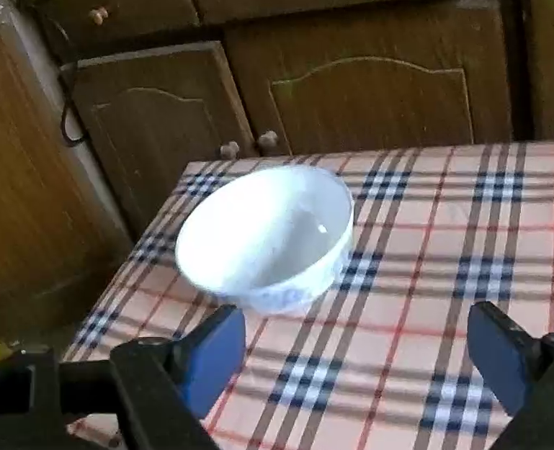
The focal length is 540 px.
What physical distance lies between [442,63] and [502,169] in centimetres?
20.5

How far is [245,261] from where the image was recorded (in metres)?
0.416

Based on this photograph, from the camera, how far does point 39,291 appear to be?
1.106 metres

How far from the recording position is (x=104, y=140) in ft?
3.119

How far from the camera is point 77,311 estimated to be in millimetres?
1164

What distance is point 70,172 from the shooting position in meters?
0.992

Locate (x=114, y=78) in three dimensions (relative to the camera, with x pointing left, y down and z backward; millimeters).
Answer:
(269, -232, -825)

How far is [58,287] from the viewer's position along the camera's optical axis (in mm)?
1115

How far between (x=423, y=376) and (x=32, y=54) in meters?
0.860

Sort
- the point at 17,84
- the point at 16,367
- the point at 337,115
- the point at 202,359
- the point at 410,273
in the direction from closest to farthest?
the point at 16,367
the point at 202,359
the point at 410,273
the point at 337,115
the point at 17,84

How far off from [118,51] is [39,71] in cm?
20.5

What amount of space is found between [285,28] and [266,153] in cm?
20.8

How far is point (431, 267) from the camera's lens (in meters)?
0.380

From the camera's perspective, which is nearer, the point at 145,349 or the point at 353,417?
the point at 145,349

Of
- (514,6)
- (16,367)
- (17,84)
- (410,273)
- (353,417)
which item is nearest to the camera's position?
(16,367)

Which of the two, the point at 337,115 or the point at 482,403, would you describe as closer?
the point at 482,403

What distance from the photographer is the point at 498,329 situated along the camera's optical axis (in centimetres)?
10.7

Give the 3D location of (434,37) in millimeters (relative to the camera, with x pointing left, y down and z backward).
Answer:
(-174, -211, -561)

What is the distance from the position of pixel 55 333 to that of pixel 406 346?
3.435ft

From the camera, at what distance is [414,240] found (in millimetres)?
406

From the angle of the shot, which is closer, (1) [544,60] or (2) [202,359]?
(2) [202,359]

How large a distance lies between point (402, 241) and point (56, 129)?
76.1 cm

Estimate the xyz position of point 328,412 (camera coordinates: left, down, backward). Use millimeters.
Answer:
(-30, 117, -320)
